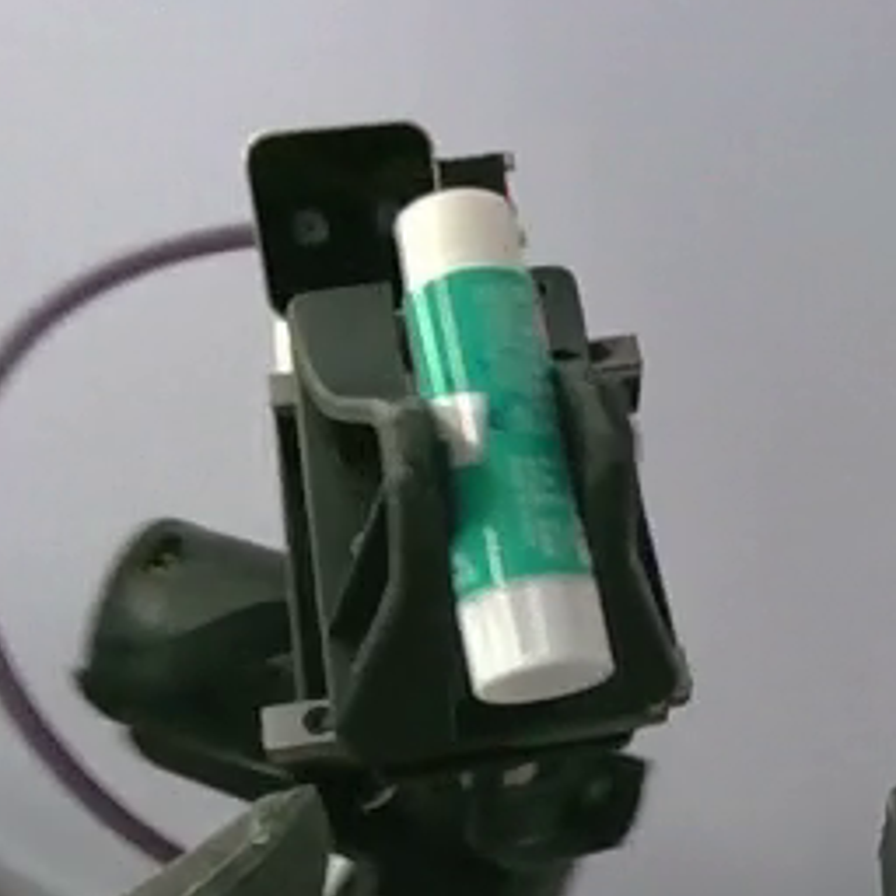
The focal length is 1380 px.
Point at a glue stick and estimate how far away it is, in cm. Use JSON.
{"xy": [530, 614], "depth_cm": 18.2}
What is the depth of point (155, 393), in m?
0.717
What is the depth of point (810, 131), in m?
0.655
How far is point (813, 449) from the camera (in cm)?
71.4
